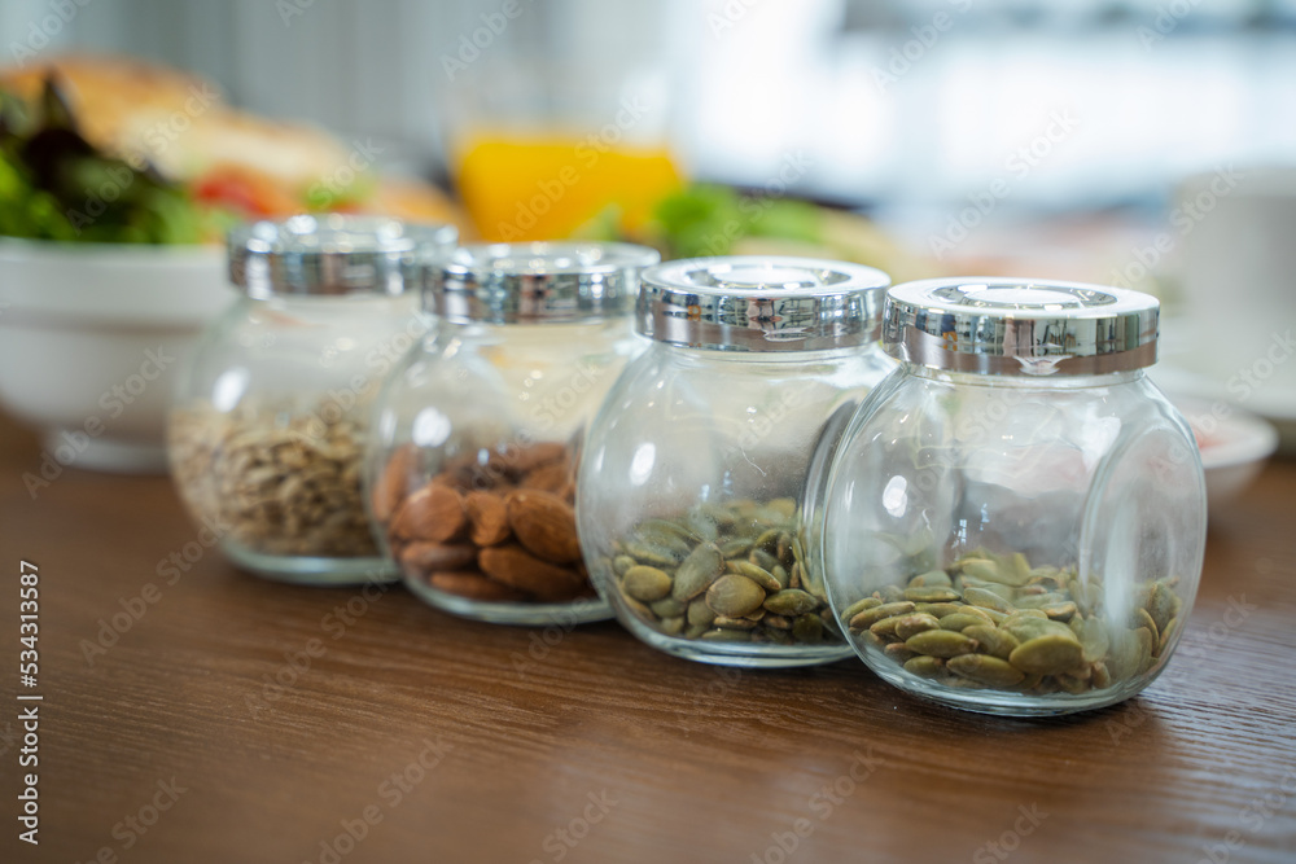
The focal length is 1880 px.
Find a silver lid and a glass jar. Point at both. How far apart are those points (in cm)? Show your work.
Silver lid: at (1020, 325), depth ≈ 38.2 cm
Glass jar: at (1016, 499), depth ≈ 38.7 cm
Difference in the image plane ≈ 3.5 cm
Depth difference = 38.7 - 38.2 = 0.5 cm
Total distance = √(difference in the image plane² + depth difference²) = √(3.5² + 0.5²) = 3.5 cm
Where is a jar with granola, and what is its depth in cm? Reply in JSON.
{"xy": [300, 391], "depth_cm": 48.7}
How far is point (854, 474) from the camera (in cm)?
40.3
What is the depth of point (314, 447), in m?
0.481
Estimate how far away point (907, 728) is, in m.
0.404
